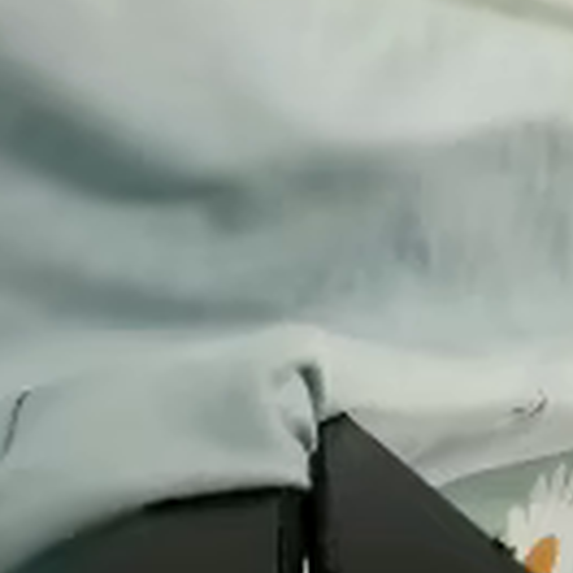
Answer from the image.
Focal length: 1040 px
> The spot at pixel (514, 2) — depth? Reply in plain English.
Looking through the camera, the spot at pixel (514, 2) is about 365 mm away.
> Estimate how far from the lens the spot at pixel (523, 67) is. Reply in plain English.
From the lens, the spot at pixel (523, 67) is about 377 mm away.
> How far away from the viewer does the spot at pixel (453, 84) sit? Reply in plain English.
From where the picture was taken, the spot at pixel (453, 84) is about 352 mm away.
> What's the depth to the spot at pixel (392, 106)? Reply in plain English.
The distance between the camera and the spot at pixel (392, 106) comes out to 333 mm.
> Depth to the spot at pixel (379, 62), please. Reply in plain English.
The camera is separated from the spot at pixel (379, 62) by 326 mm.
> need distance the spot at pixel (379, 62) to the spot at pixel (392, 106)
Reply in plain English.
The straight-line distance between the spot at pixel (379, 62) and the spot at pixel (392, 106) is 15 mm.
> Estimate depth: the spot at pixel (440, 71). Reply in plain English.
By my estimate, the spot at pixel (440, 71) is 347 mm from the camera.
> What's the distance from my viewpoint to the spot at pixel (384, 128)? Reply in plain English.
Relative to the camera, the spot at pixel (384, 128) sits at a depth of 331 mm.
